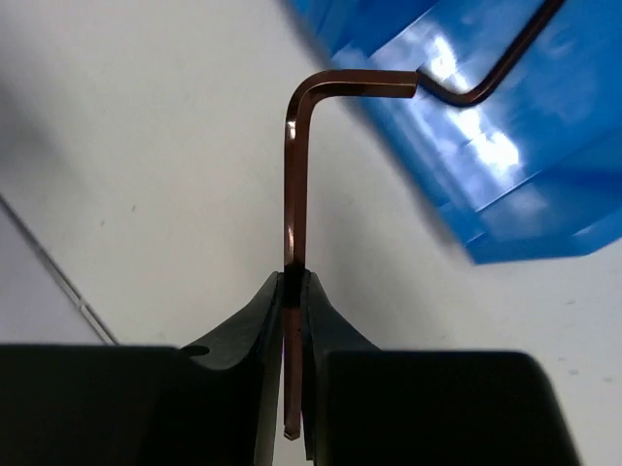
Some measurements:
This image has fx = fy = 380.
- What's the distance to pixel column 118, row 174 from the camera position?
- 307 mm
- Which is nearer to us in this shot, pixel column 453, row 199 or pixel column 362, row 314?
- Pixel column 453, row 199
- What's the difference between how far pixel column 89, row 87 is and how far pixel column 600, row 253 is from the camera?
- 54 mm
- Guess how far pixel column 244, row 134 is from the lens.
- 277 mm
